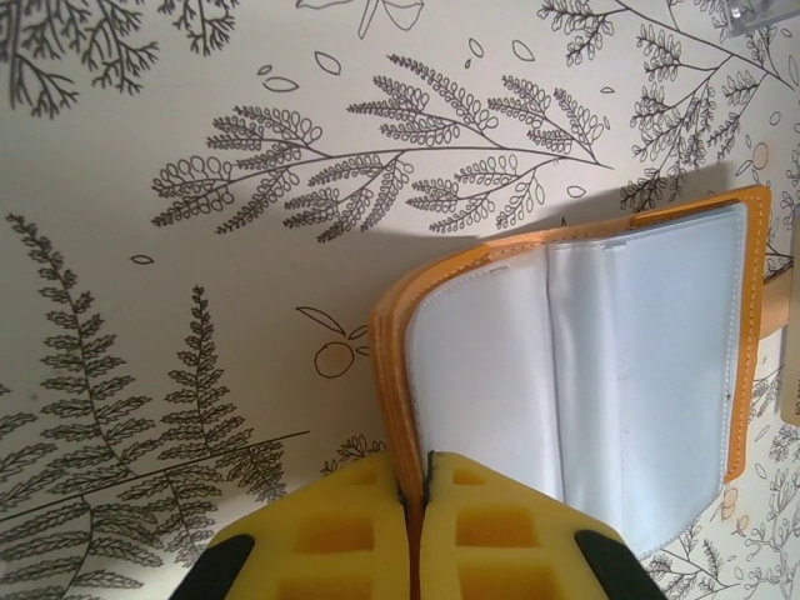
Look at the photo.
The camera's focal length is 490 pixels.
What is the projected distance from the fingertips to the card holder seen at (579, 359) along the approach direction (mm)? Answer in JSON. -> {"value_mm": 33}
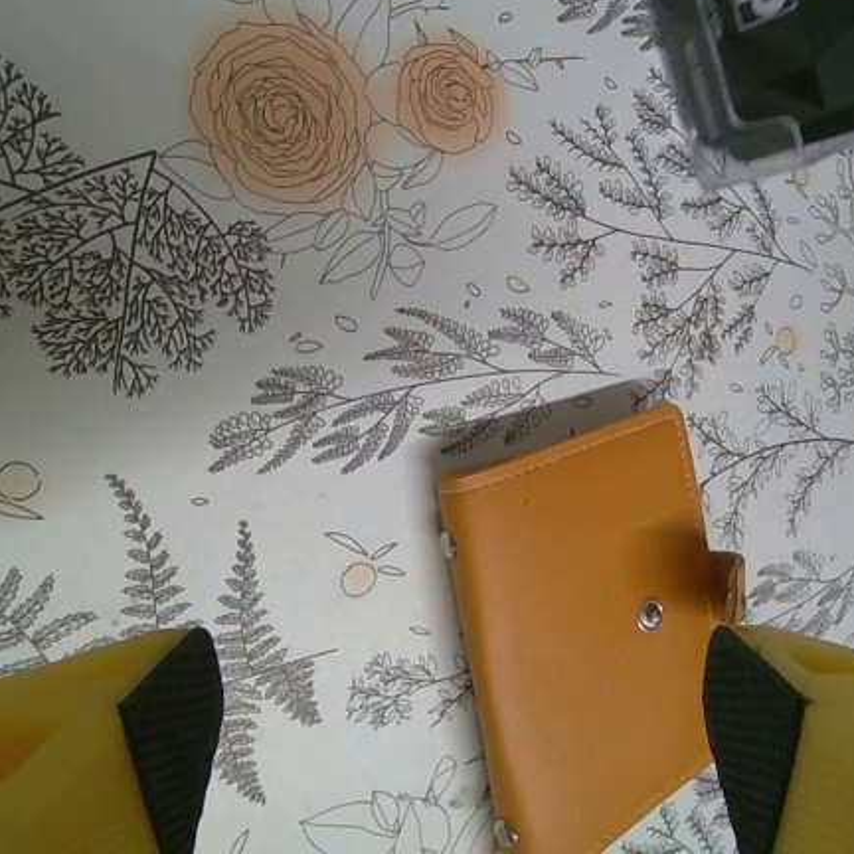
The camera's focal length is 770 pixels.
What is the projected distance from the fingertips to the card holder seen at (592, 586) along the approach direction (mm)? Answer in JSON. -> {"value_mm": 82}
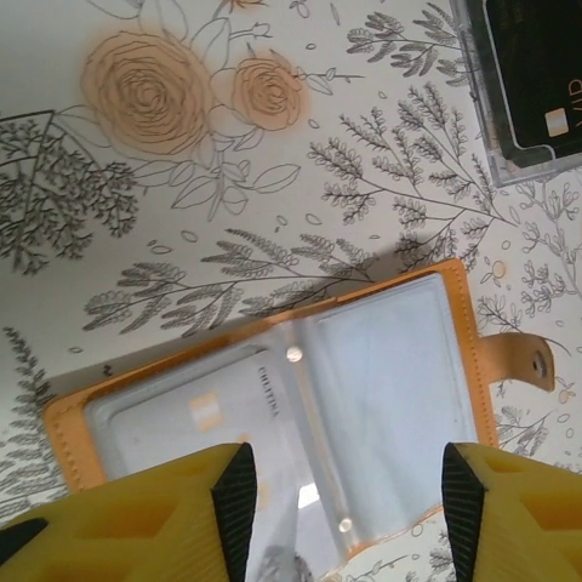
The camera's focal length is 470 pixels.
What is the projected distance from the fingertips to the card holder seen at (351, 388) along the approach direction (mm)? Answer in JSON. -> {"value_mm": 73}
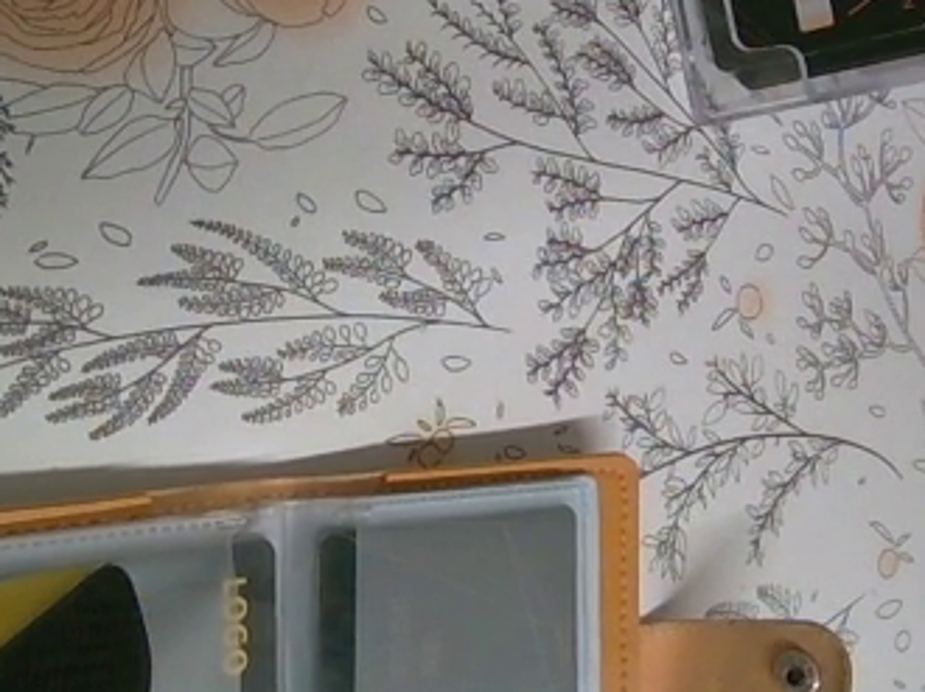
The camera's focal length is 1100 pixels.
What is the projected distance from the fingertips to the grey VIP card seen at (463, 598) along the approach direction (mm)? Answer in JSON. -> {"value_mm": 81}
